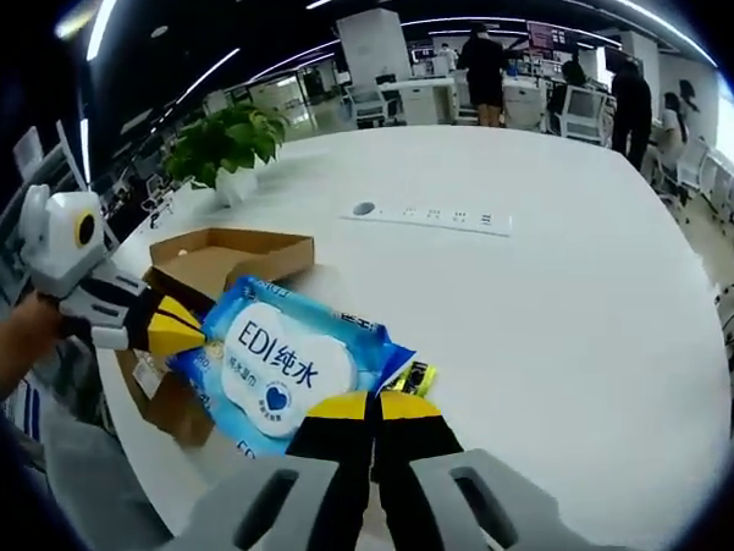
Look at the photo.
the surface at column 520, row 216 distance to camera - 13.5 in
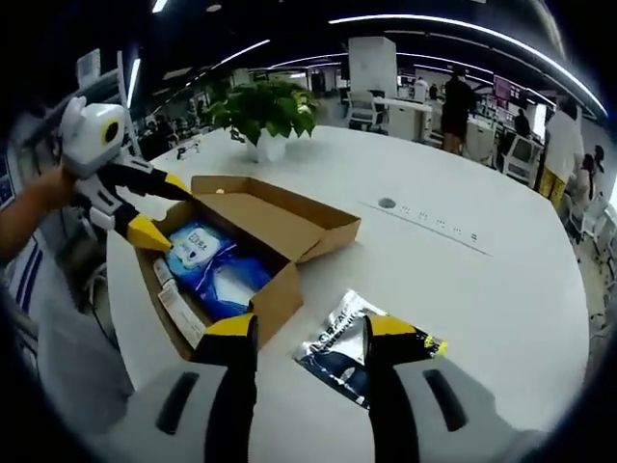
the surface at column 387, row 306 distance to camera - 9.7 in
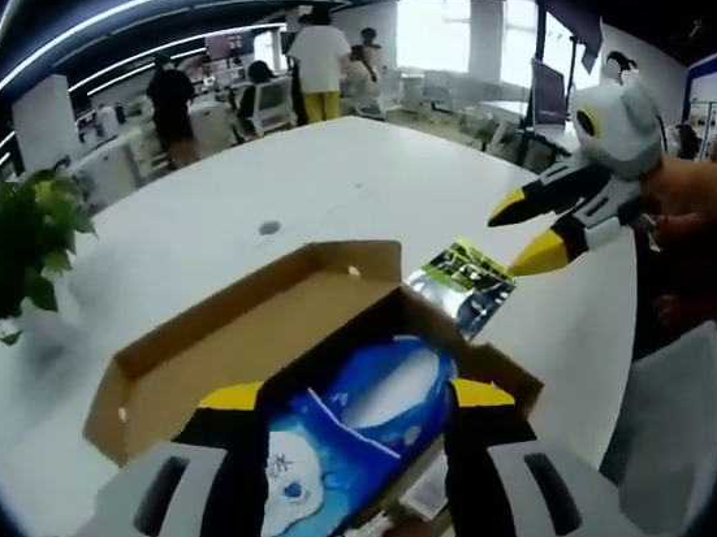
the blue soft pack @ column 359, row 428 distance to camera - 7.2 in
